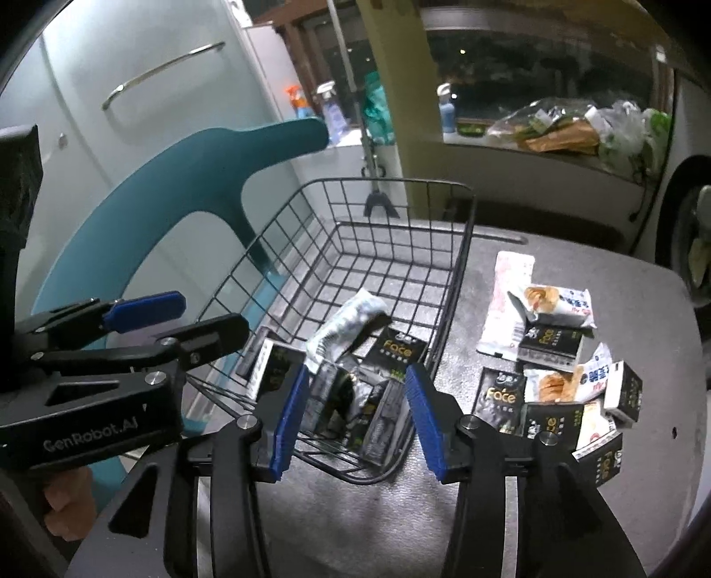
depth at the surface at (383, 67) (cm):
31.0
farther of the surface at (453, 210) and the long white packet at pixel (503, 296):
surface at (453, 210)
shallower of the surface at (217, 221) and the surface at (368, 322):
surface at (368, 322)
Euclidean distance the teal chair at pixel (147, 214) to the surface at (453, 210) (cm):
86.2
